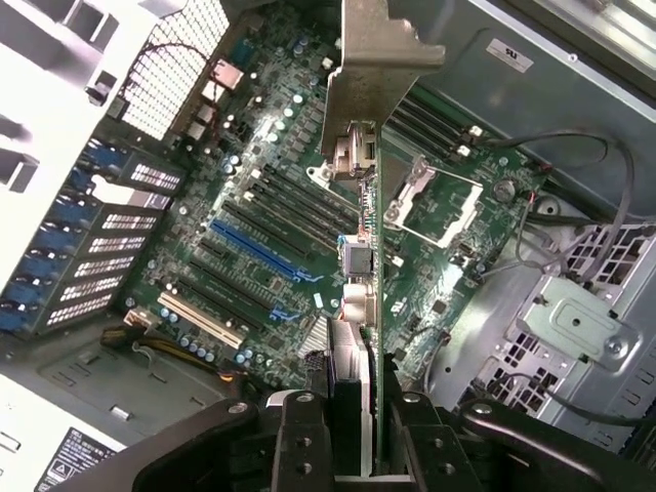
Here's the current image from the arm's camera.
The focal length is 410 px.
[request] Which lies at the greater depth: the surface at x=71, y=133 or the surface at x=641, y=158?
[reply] surface at x=641, y=158
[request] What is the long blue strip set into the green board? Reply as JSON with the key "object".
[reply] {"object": "expansion slot"}
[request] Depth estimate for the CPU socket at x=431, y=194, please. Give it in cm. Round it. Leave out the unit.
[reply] 38
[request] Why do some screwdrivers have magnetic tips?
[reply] A magnetic tip holds steel screws in place so they are easier to position and less likely to drop.
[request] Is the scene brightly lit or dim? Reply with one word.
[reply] Bright
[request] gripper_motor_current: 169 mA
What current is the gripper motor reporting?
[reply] 169 mA
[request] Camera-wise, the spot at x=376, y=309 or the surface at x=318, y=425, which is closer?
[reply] surface at x=318, y=425
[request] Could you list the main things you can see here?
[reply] I can see an open computer case with a green motherboard, expansion slots, cables, perforated metal panels, and a black gripper holding a circuit card with a metal bracket.
